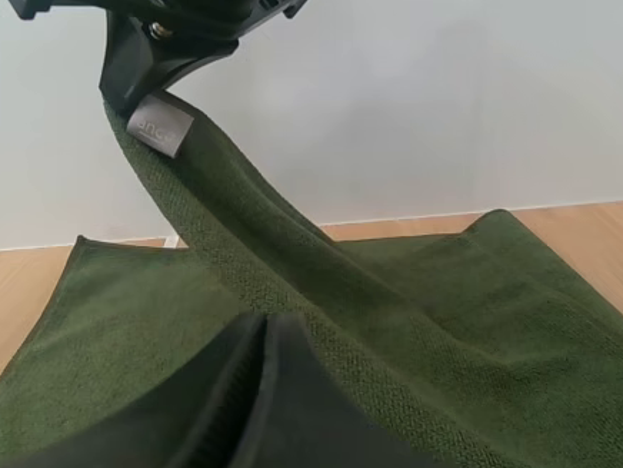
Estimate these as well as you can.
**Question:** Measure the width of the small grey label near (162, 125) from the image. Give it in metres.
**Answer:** 0.027 metres

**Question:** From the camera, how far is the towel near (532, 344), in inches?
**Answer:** 13.2 inches

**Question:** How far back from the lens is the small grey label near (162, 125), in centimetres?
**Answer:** 28.3 centimetres

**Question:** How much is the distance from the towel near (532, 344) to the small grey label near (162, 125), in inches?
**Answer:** 9.8 inches

